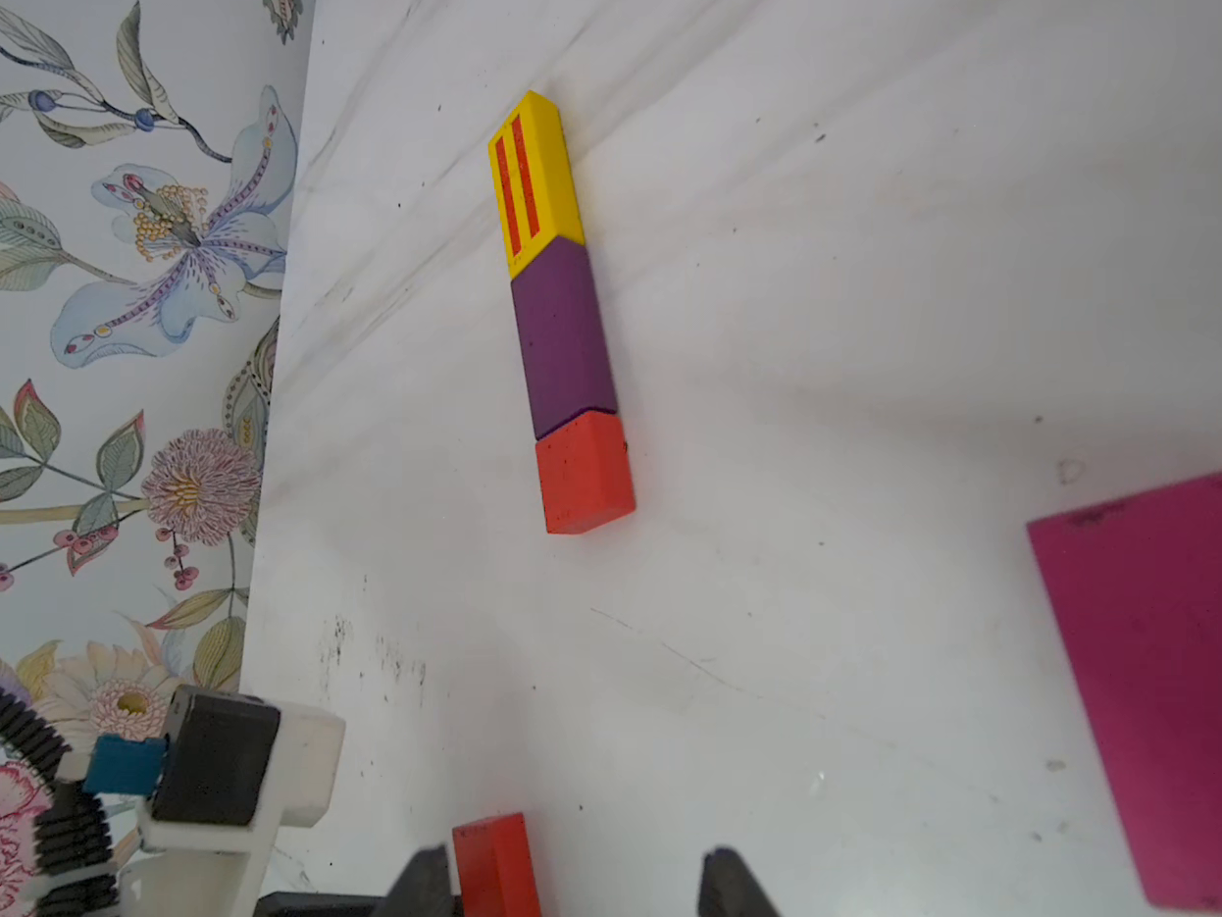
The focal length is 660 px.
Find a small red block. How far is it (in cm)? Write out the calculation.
Pixel: (586, 486)
Edges: (576, 417), (593, 528)
Apparent span = sqrt((593 - 576)^2 + (528 - 417)^2) = 112 px
Actual span ≈ 3.3 cm
Depth = focal length * actual span / apparent span = 660 * 3.3 / 112 = 19.4 cm
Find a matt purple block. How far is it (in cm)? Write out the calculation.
Pixel: (554, 294)
Edges: (547, 246), (575, 416)
Apparent span = sqrt((575 - 547)^2 + (416 - 246)^2) = 172 px
Actual span ≈ 5.7 cm
Depth = focal length * actual span / apparent span = 660 * 5.7 / 172 = 21.9 cm
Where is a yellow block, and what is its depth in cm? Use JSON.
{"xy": [534, 188], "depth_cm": 23.0}
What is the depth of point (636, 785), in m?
0.205
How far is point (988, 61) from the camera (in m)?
0.137
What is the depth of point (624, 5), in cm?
21.9
